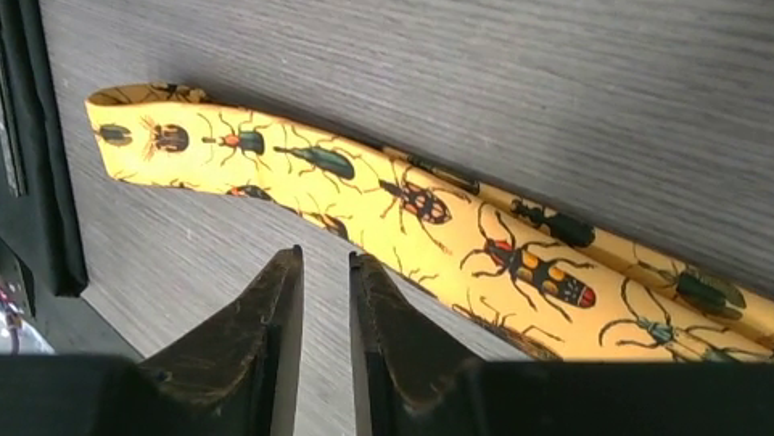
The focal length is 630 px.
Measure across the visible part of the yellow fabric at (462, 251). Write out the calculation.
Physical size ~ 3.6 cm
Edge pixels: (442, 301), (489, 185)
Size in the image = sqrt((489 - 442)**2 + (301 - 185)**2) = 125 px
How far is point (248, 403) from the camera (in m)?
0.07
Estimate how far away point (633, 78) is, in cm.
13.8
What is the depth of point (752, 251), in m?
0.13
